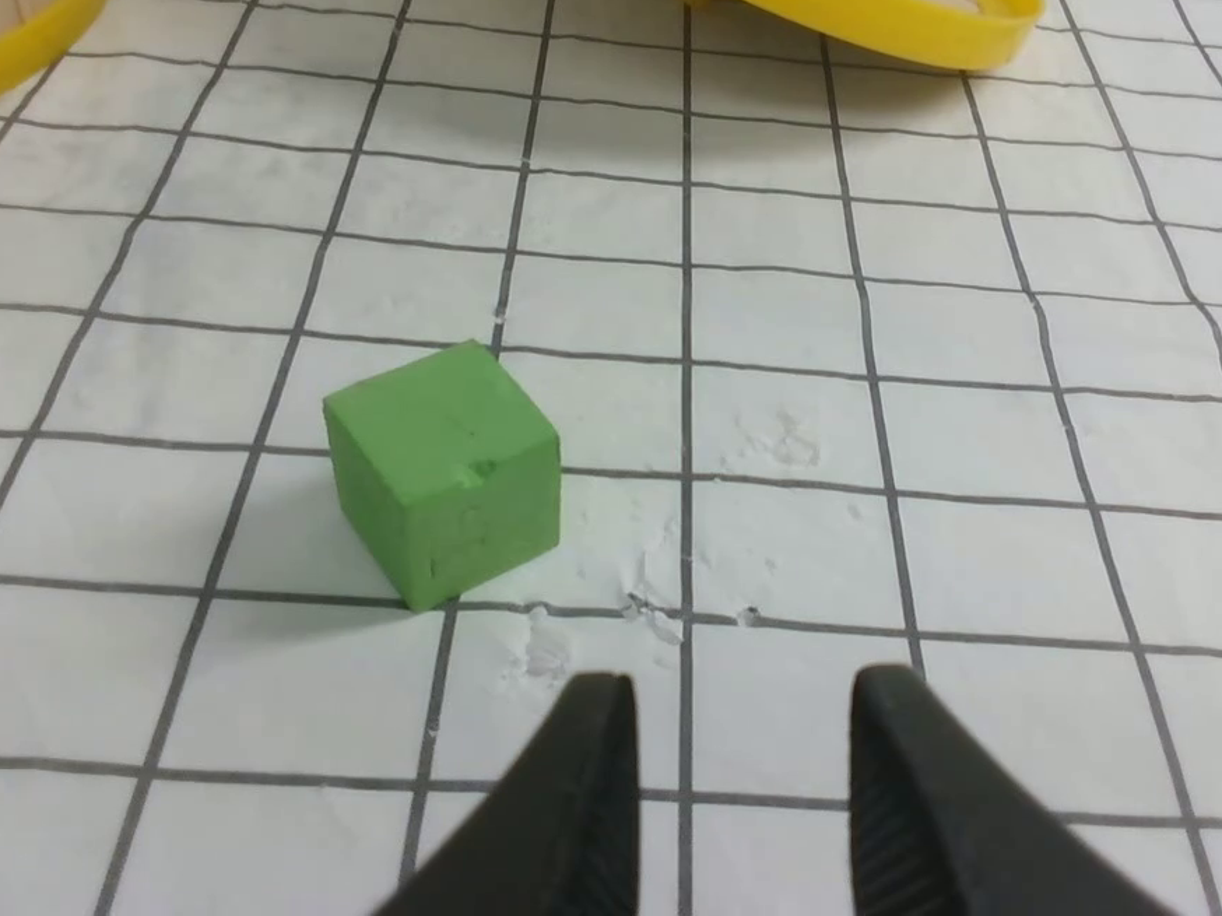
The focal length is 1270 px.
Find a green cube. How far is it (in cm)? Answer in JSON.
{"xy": [443, 469], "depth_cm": 23.5}
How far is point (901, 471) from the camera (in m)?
0.296
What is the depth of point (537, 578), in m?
0.264
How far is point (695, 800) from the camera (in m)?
0.231
